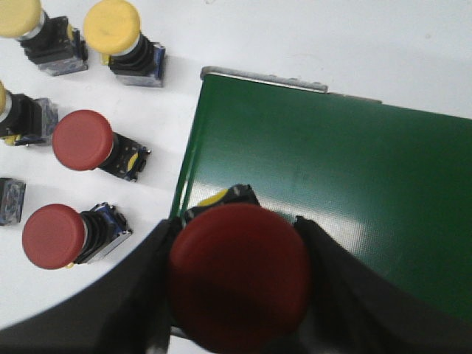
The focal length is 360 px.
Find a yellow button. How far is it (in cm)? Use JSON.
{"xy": [112, 23], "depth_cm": 23.5}
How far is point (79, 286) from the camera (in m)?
0.28
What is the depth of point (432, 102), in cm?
28.4
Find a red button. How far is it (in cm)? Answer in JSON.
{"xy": [54, 228], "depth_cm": 21.5}
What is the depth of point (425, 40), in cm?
29.3
